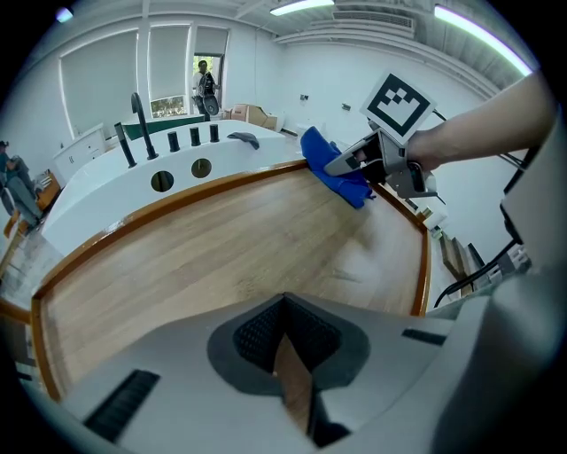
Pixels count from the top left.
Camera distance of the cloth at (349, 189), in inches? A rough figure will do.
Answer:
The cloth at (349, 189) sits about 8 in away.
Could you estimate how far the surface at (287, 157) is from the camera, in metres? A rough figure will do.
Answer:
It's about 2.07 m away.
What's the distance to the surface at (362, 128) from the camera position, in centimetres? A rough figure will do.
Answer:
Maybe 212 cm.
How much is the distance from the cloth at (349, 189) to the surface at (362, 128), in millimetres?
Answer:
The distance is about 3139 mm.
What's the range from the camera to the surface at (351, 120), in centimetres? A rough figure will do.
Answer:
Around 218 cm.
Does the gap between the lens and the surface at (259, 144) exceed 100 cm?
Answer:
No
